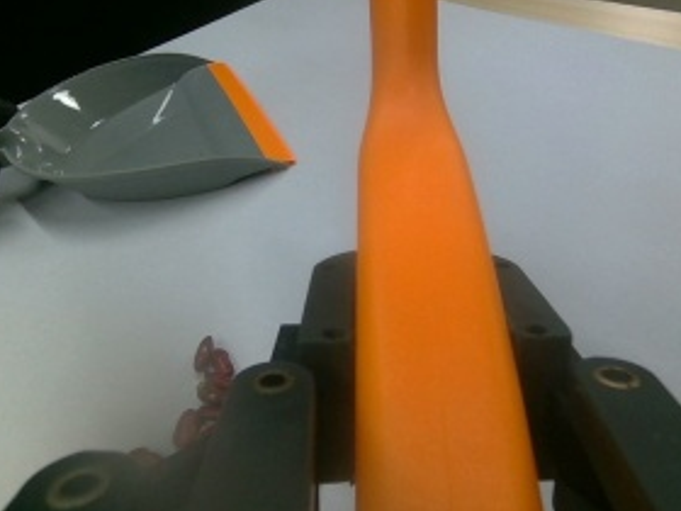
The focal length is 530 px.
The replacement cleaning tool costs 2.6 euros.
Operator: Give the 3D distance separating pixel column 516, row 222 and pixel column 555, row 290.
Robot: approx 1.7 inches
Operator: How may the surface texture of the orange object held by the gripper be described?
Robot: Smooth and plain
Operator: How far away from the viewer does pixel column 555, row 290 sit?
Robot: Roughly 7.9 inches from the viewpoint.
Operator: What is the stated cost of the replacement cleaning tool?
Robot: The replacement cleaning tool costs 2.6 euros.
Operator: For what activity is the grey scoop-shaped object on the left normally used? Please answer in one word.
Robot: Cleaning
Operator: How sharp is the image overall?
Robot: Slightly blurry and grainy
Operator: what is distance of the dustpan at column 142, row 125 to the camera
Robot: Close to 14.8 inches.
